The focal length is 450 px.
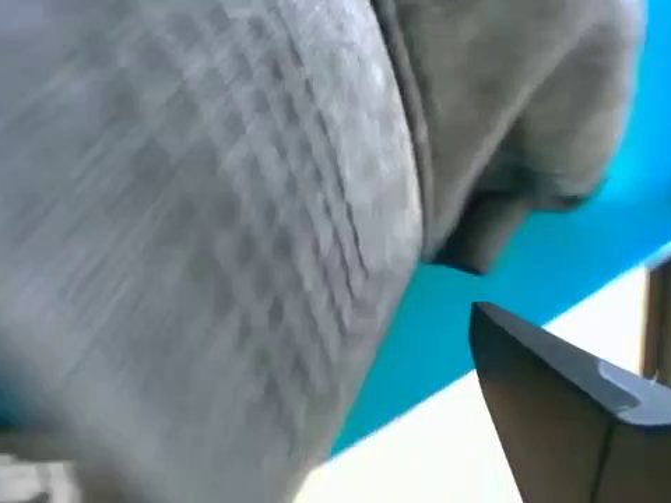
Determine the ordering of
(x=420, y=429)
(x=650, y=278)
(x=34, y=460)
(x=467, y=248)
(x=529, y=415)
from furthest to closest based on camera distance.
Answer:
(x=650, y=278) → (x=420, y=429) → (x=467, y=248) → (x=529, y=415) → (x=34, y=460)

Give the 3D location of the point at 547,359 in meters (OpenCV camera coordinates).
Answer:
(0.035, 0.018, 0.073)

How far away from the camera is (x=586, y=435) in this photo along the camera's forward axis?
2.46 inches

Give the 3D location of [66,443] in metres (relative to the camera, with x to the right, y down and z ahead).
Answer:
(-0.021, 0.015, 0.036)

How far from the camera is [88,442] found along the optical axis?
0.04 metres

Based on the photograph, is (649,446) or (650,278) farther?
(650,278)

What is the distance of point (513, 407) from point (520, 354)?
11 mm

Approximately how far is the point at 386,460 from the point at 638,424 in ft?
0.46

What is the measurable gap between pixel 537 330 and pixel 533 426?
0.061ft

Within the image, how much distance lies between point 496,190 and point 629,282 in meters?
0.14

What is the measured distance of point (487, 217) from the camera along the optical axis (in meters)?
0.14

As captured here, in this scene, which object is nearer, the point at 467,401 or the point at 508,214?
the point at 508,214

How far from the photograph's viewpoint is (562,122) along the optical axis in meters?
0.12

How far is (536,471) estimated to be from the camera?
7.7 cm

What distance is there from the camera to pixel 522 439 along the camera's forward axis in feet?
0.27

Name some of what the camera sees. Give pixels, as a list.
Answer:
- grey hat (158,210)

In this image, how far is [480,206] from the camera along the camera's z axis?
0.14 m

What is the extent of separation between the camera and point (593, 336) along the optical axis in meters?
0.22
